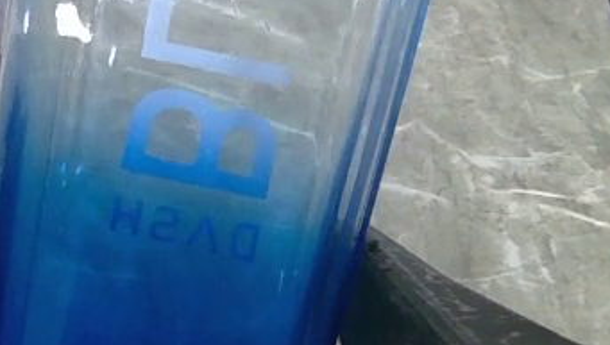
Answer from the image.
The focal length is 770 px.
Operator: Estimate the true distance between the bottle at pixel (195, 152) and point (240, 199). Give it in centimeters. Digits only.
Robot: 0.9
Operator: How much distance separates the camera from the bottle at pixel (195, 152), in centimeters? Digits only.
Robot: 10.0
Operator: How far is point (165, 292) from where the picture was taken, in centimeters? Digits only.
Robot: 10.4
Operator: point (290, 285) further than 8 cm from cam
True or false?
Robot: True.
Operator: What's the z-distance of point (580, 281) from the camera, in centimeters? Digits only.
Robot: 28.0
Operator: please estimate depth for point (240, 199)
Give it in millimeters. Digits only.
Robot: 102
